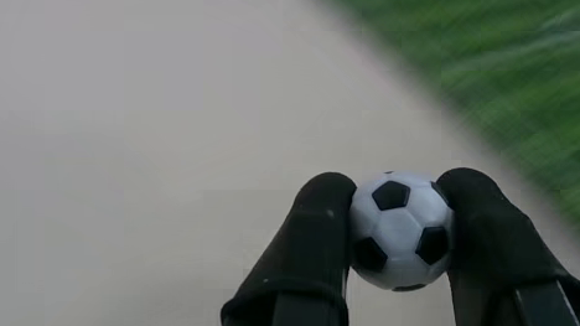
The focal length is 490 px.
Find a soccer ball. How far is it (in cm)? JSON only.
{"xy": [402, 213], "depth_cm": 8.1}
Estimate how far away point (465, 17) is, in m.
0.261
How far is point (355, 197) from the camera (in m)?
0.086
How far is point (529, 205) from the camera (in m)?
0.162
